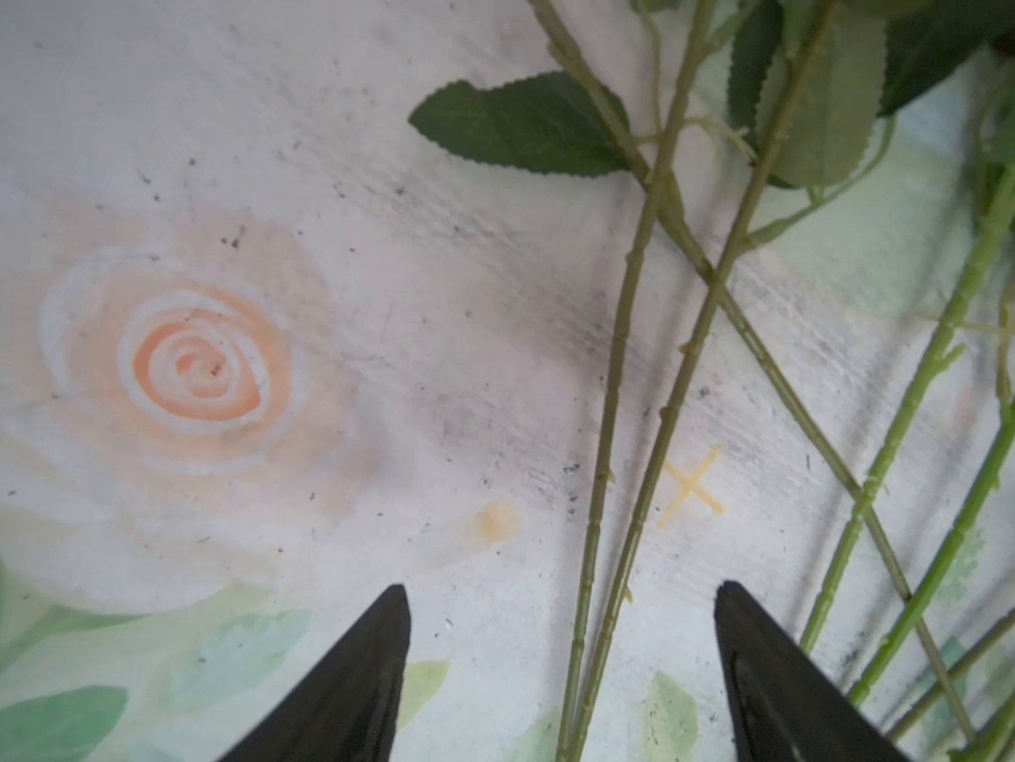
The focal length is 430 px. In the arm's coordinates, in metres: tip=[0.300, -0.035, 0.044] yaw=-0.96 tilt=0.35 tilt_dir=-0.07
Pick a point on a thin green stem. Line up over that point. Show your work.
Thin green stem: pixel (993, 739)
Spot straight below the gripper: (542, 521)
Error right in the picture ~ 0.194 m
Error up in the picture ~ -0.114 m
Picture right, in the arm's axes = (cos(yaw), sin(yaw)) = (cos(-0.96), sin(-0.96)) = (0.574, -0.819)
Picture up, in the arm's axes = (-sin(yaw), cos(yaw)) = (0.819, 0.574)
Move = error right * picture right + error up * picture up = 0.194 * (0.574, -0.819) + (-0.114) * (0.819, 0.574) = (0.018, -0.224) m
Target = tip + move = (0.300, -0.035) + (0.018, -0.224) = (0.318, -0.259) m
Length of the move = sqrt(0.018**2 + (-0.224)**2) = 0.225 m
Already lined up (within 0.02 m)? 0.225 >= 0.02, so no
